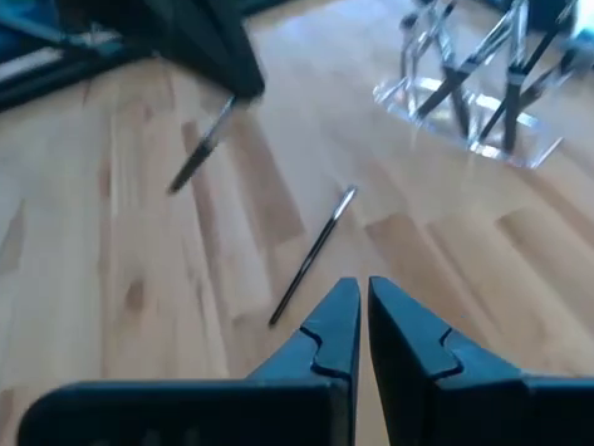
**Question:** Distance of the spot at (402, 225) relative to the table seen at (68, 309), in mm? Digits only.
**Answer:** 287

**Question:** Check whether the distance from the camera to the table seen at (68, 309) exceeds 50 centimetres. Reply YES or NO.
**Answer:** NO

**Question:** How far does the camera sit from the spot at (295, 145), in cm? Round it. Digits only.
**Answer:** 41

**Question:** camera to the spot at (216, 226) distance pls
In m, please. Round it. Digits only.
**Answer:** 0.37

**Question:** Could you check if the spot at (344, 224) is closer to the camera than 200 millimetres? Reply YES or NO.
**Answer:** NO

